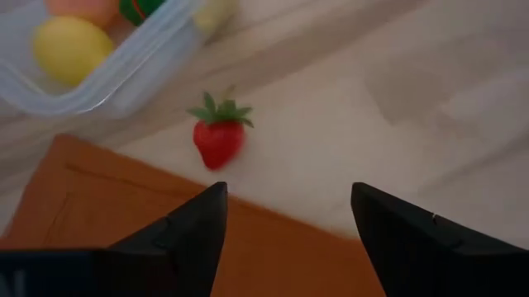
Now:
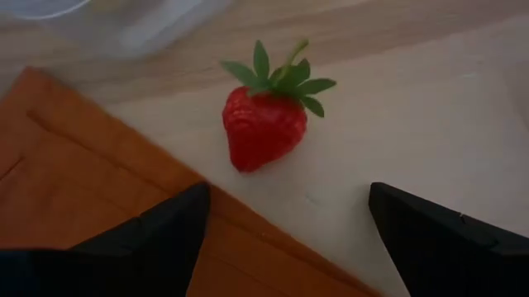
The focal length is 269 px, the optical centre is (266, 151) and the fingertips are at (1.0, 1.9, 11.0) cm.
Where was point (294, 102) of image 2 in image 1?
[234, 122]
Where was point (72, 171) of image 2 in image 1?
[105, 195]
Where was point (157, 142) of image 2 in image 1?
[156, 165]
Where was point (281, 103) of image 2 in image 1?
[226, 125]
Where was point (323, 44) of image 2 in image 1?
[251, 77]
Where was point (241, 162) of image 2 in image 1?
[211, 165]
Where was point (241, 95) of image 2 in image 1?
[201, 126]
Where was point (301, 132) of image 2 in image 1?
[242, 139]
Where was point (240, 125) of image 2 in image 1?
[205, 143]
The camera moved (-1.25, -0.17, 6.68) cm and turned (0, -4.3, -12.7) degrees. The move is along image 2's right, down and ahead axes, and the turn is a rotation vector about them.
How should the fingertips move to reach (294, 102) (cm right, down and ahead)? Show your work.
Match in image 1: (234, 122)
Lens distortion: small
Corrected for the turn = (234, 122) rotated by (0, 4.3, 12.7) degrees = (261, 118)
Shift in x = 261 − 294 = -33 px
Pixels from centre = 261 − 266 = -5 px
Depth = (focal length × move right − pixels from centre × move ahead) ÷ shift = (269 × (-1.25) − (-5) × 6.68) ÷ (-33) = (-336.25 − (-33.4)) ÷ (-33) = -302.85 ÷ (-33) = 9.2 cm
Right of the camera = (x − centre x) × depth ÷ focal length = (294 − 266) × 9.2 ÷ 269 = 1.0 cm
Down from the camera = (y − centre y) × depth ÷ focal length = (102 − 151) × 9.2 ÷ 269 = -1.7 cm
Offset = (right, down, depth) − fingertips = (1.0, -1.7, 9.2) − (1.0, 1.9, 11.0) = (0.0, -3.6, -1.8) cm
Between the fingers? no
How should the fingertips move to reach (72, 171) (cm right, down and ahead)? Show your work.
Match in image 1: (105, 195)
Lens distortion: small
Corrected for the turn = (105, 195) rotated by (0, 4.3, 12.7) degrees = (126, 160)
Shift in x = 126 − 72 = 54 px
Pixels from centre = 126 − 266 = -140 px
Depth = (focal length × move right − pixels from centre × move ahead) ÷ shift = (269 × (-1.25) − (-140) × 6.68) ÷ 54 = (-336.25 − (-935.2)) ÷ 54 = 598.95 ÷ 54 = 11.1 cm
Right of the camera = (x − centre x) × depth ÷ focal length = (72 − 266) × 11.1 ÷ 269 = -8.0 cm
Down from the camera = (y − centre y) × depth ÷ focal length = (171 − 151) × 11.1 ÷ 269 = 0.8 cm
Offset = (right, down, depth) − fingertips = (-8.0, 0.8, 11.1) − (1.0, 1.9, 11.0) = (-9.0, -1.1, 0.1) cm
Between the fingers? no
